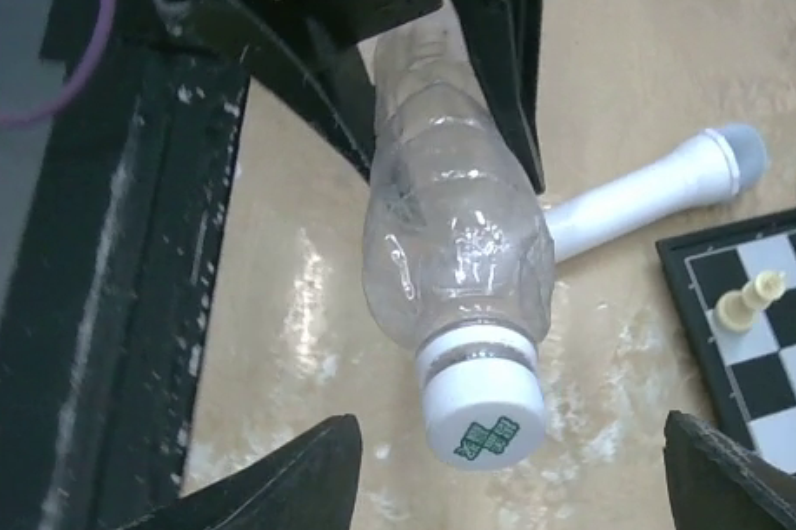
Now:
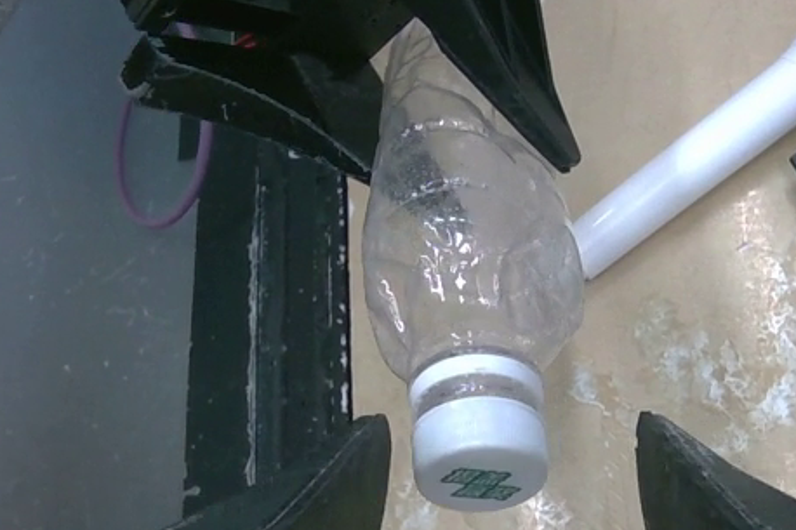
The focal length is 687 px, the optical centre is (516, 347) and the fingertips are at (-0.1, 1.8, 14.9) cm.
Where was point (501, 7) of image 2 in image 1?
[519, 43]
